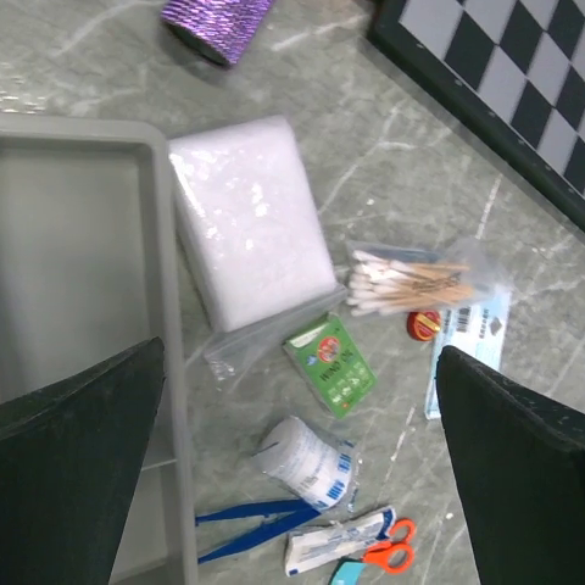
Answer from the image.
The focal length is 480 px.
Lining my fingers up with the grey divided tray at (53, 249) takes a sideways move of 0.11 m left.
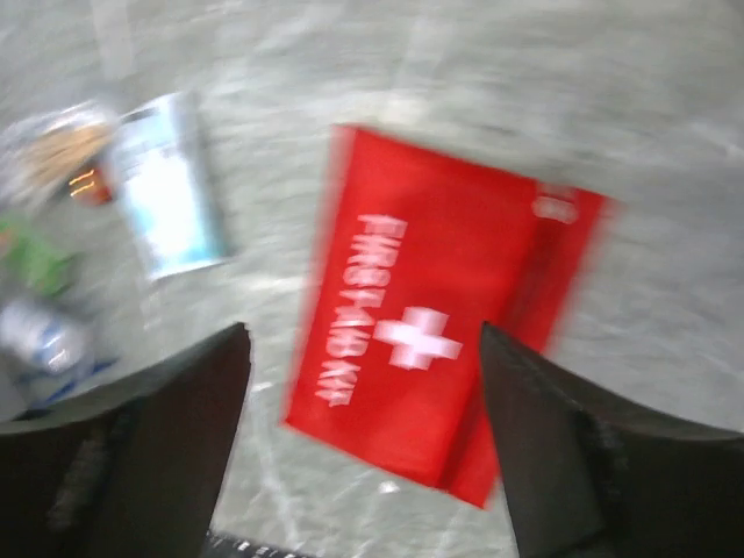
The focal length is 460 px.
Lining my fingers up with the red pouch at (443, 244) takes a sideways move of 0.04 m right.
